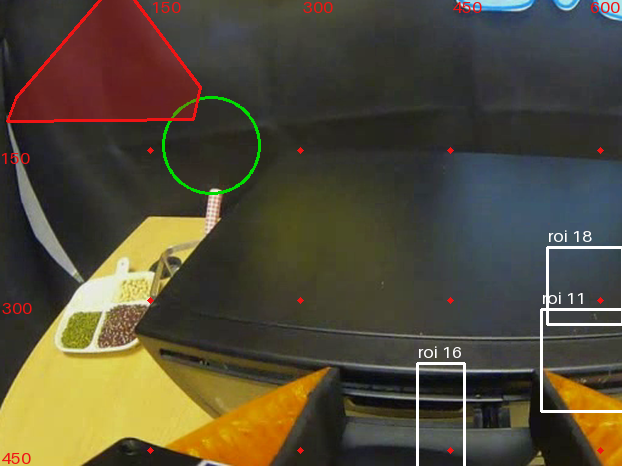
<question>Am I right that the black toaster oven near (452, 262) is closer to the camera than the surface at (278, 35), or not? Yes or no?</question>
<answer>yes</answer>
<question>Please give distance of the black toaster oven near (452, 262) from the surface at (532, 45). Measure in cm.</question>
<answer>about 44.7 cm</answer>
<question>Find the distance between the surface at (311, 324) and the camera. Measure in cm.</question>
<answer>about 16.6 cm</answer>
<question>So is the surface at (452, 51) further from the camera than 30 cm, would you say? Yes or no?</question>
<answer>yes</answer>
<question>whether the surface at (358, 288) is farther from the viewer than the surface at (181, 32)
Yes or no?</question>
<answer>no</answer>
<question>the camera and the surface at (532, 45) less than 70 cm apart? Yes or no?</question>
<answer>yes</answer>
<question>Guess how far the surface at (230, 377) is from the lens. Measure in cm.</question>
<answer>about 17.0 cm</answer>
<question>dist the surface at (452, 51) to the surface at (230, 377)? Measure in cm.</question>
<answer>about 50.7 cm</answer>
